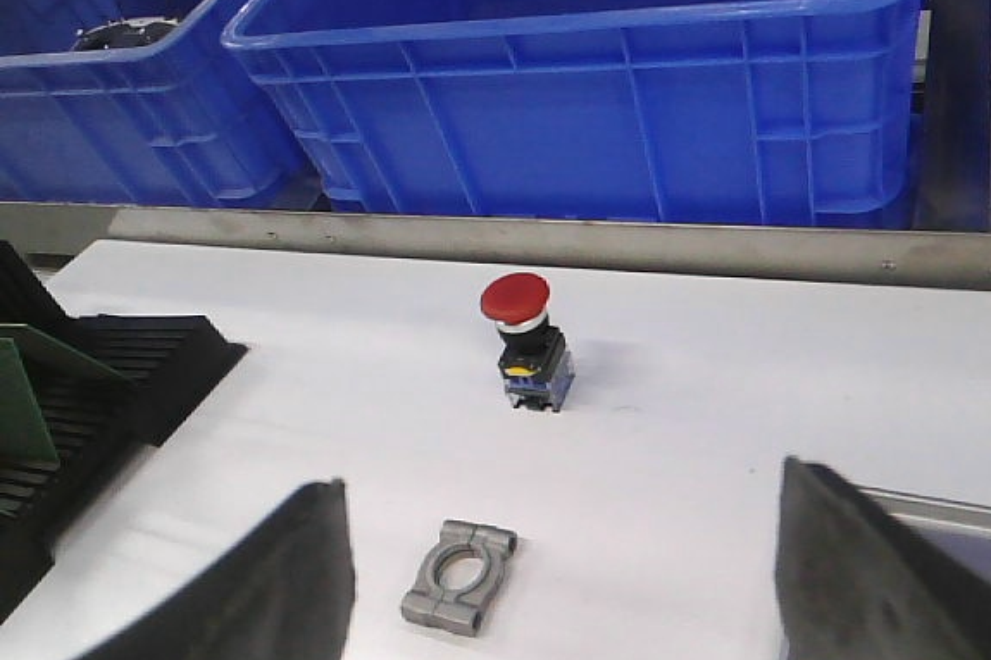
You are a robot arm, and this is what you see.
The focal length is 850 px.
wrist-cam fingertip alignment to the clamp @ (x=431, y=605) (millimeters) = left: 57, then down: 195
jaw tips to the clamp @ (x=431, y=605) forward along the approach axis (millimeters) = 217
